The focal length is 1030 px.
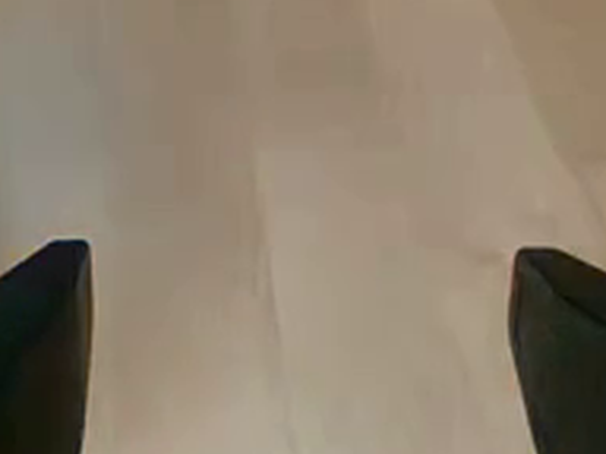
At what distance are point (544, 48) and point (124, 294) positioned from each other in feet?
0.554

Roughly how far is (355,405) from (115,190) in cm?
10.8

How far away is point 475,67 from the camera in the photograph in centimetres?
35.7

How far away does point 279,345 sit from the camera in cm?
29.1

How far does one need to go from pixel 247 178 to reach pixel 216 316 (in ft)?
0.176

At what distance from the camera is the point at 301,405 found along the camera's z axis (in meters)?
0.279

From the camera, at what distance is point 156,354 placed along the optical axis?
11.47 inches

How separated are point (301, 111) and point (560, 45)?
0.306ft

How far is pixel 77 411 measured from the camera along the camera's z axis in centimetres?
9.9

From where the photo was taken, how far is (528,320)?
0.105 metres

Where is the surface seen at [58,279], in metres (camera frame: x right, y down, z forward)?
(-0.023, 0.005, 0.094)

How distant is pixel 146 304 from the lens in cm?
30.3

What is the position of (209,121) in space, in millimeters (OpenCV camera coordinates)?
(-33, -37, 349)

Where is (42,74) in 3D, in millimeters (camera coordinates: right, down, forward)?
(-97, -57, 369)

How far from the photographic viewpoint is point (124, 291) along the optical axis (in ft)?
1.002

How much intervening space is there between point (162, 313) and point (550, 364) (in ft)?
0.691

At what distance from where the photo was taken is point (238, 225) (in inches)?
12.56
